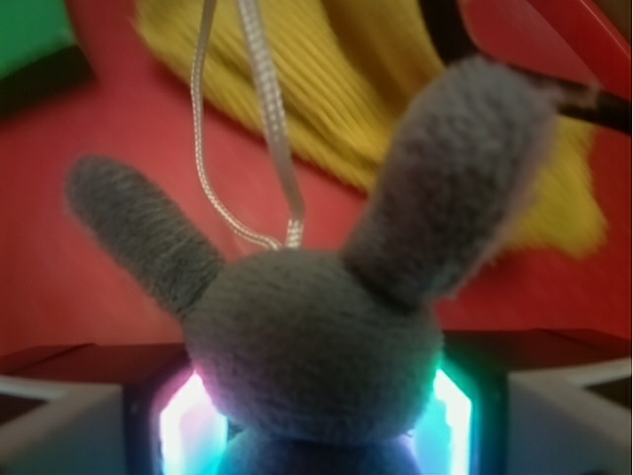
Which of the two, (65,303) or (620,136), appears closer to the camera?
(65,303)

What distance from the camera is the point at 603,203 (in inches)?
3.93

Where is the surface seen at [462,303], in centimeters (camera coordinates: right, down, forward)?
(4.2, 1.6, 8.4)

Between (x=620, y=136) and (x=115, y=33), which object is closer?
(x=115, y=33)

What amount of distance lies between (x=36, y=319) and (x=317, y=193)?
7.2 cm

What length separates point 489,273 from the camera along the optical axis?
0.285 feet

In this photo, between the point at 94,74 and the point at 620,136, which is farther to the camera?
the point at 620,136

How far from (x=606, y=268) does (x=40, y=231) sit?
16.0 cm

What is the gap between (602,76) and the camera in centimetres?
11.1

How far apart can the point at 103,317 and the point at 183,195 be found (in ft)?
0.109

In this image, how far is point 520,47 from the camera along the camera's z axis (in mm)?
105

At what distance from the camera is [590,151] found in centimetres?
10.3

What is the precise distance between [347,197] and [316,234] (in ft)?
0.042

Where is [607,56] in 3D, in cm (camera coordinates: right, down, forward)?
(11.8, -7.1, 10.8)

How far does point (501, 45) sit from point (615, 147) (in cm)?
5.7

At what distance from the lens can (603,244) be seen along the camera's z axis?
97mm

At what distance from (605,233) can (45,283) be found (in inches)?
6.32

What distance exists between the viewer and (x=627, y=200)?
4.06 inches

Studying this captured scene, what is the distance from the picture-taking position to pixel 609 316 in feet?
0.304

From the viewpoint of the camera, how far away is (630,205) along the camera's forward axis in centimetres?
10.3

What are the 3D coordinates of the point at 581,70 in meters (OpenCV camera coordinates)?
(0.106, -0.065, 0.110)
